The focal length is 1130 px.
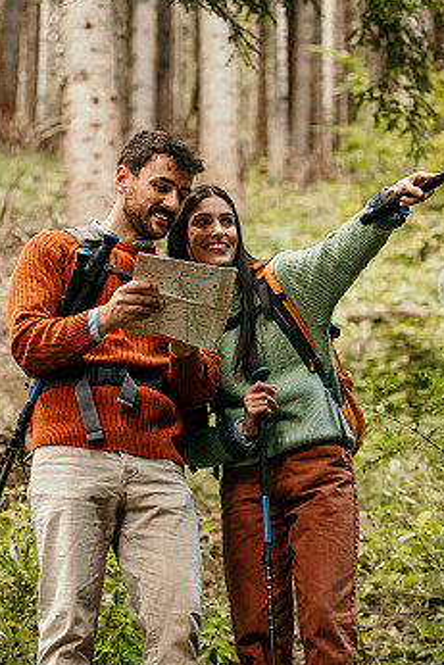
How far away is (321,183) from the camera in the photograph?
20.6m

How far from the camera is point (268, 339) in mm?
4520

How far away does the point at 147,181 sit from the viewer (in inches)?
170

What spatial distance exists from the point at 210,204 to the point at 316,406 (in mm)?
900

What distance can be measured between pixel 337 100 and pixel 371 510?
18757 millimetres

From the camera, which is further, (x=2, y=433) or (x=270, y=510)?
(x=2, y=433)

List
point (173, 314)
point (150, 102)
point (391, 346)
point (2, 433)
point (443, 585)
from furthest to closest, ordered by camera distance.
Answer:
point (150, 102) → point (391, 346) → point (2, 433) → point (443, 585) → point (173, 314)

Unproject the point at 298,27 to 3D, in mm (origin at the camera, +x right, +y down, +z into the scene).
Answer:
(1646, -6523, 24026)

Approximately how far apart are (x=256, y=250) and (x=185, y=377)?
1008cm

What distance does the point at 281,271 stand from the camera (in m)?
4.53

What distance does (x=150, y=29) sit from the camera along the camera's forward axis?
682 inches

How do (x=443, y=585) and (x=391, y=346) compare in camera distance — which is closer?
(x=443, y=585)

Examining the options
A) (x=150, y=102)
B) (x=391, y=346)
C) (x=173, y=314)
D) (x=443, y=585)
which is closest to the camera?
(x=173, y=314)

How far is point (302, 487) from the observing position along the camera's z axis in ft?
14.4

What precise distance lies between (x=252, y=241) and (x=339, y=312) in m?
3.26

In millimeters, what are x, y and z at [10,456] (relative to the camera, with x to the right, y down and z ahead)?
(-810, 473, 4375)

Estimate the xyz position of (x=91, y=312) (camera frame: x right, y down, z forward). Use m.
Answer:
(-0.47, -0.07, 4.10)

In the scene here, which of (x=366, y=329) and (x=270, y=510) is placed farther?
(x=366, y=329)

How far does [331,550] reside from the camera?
4285mm

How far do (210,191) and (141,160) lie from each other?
0.37 metres

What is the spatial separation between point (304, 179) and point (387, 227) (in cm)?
1746

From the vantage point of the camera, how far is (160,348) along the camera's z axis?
440cm

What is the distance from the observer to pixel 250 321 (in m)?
4.50
